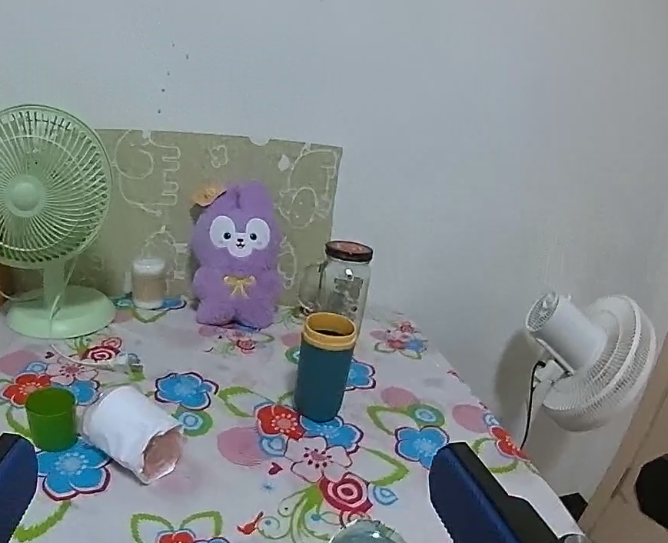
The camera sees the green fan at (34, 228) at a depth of 48.7cm.
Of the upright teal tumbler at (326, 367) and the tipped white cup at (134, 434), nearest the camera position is the tipped white cup.
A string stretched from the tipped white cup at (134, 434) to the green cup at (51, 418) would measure 8.8cm.
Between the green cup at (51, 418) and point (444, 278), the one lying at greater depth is point (444, 278).
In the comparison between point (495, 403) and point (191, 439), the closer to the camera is point (191, 439).
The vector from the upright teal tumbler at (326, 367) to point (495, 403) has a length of 72.1cm.
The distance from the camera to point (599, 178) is 95.2cm.
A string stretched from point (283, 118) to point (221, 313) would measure 32.7cm.
